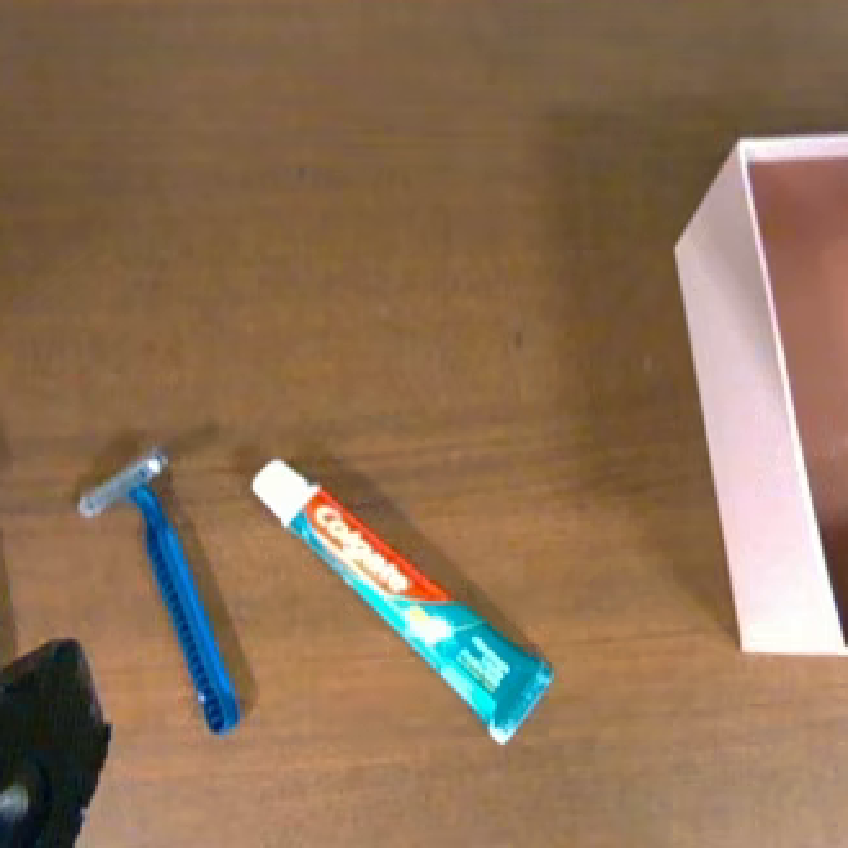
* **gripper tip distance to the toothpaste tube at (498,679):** 252mm
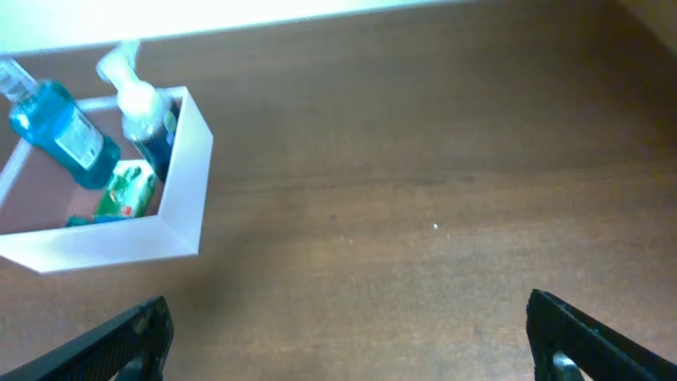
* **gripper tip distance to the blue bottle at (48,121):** 442mm
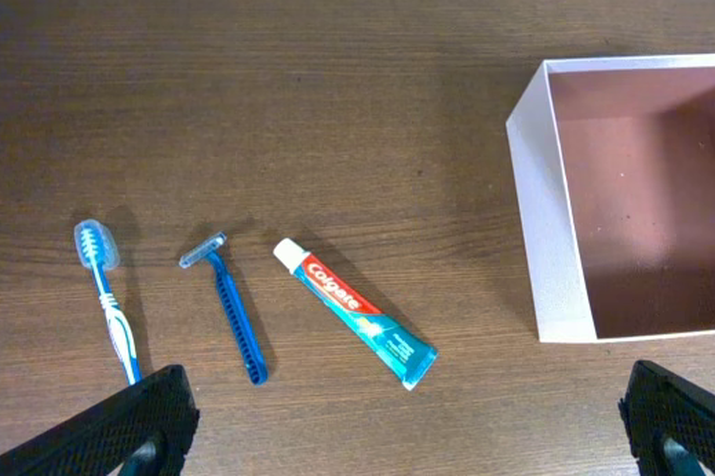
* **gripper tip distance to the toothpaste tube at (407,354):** 242mm
